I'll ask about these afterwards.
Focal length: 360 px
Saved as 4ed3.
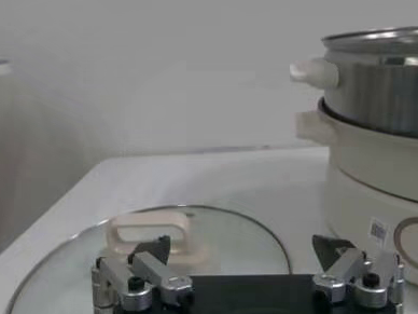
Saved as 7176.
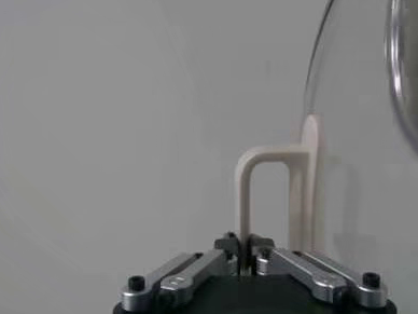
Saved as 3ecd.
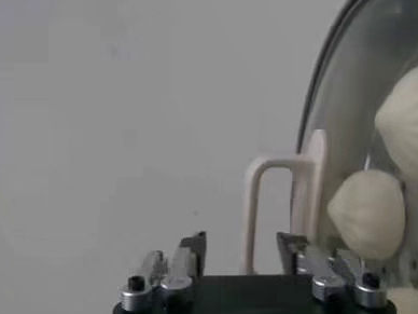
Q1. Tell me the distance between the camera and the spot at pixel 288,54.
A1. 51.5 centimetres.

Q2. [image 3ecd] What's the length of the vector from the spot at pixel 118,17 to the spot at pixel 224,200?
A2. 30.4 centimetres.

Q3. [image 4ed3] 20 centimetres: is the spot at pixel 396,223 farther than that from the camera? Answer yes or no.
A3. Yes.

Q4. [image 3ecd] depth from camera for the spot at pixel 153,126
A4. 52.2 centimetres.

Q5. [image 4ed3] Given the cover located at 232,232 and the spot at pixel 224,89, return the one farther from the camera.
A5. The spot at pixel 224,89.

